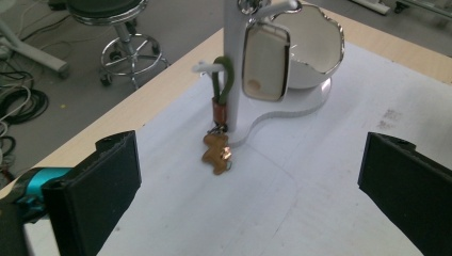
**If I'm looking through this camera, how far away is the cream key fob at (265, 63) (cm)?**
~19.5 centimetres

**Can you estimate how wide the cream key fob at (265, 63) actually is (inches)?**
~1.5 inches

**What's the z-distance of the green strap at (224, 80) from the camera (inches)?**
~9.6 inches

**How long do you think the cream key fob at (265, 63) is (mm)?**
~63 millimetres

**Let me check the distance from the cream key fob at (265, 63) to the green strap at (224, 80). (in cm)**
~6.1 centimetres

